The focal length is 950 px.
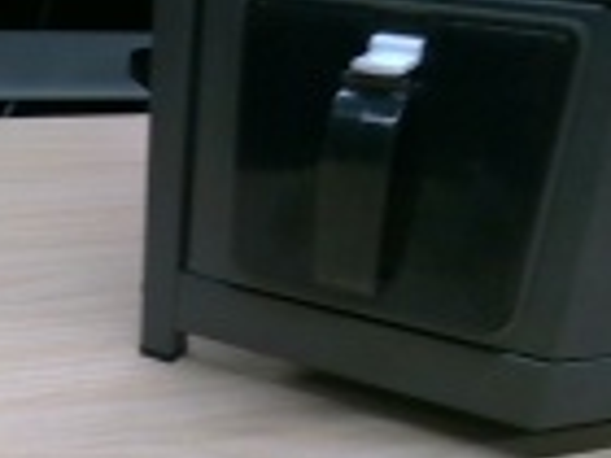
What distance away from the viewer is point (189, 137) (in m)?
0.296

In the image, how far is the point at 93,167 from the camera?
0.523m

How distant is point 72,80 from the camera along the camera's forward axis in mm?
2183

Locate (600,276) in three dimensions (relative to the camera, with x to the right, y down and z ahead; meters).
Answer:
(0.081, 0.014, 0.282)

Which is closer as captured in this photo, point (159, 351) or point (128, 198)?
point (159, 351)

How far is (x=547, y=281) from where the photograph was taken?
277 mm

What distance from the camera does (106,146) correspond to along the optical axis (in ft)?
1.861

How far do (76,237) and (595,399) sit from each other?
0.226 metres

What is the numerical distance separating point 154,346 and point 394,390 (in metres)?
0.080

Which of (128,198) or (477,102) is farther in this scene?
(128,198)

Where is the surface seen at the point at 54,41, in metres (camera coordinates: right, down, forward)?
(-0.575, -0.428, 2.145)

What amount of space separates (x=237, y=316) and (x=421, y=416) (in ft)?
0.215

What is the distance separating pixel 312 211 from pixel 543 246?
0.212ft

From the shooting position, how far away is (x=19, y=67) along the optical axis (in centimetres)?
213.5

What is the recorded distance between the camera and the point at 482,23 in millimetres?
263

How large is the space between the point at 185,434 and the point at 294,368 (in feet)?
0.200

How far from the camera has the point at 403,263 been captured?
0.287 metres

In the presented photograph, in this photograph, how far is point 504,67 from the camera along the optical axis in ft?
0.867

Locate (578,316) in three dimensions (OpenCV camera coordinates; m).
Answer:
(0.075, 0.025, 0.283)

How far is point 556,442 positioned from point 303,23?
0.479ft
